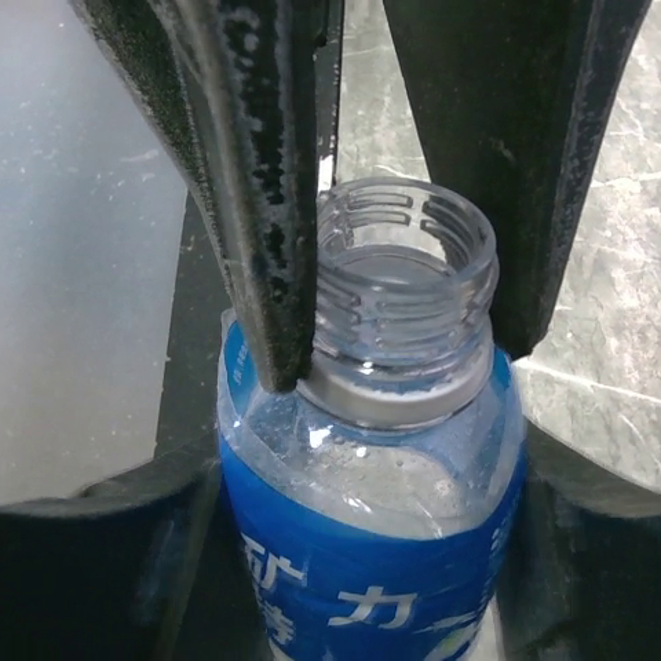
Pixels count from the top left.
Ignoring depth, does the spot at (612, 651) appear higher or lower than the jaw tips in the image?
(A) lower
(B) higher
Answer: A
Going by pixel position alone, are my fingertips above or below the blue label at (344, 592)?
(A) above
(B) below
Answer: A
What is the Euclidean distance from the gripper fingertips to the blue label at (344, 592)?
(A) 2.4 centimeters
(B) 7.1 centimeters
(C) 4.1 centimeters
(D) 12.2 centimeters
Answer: B
